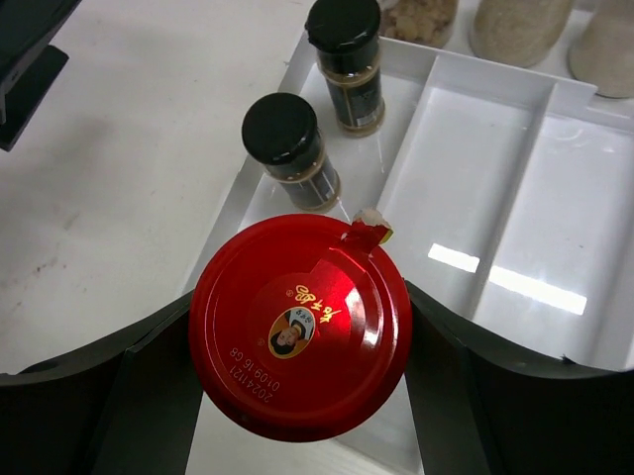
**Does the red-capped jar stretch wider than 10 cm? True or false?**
false

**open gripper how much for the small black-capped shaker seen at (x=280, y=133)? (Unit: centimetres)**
about 3.6 cm

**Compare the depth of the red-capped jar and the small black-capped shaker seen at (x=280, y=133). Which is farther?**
the small black-capped shaker

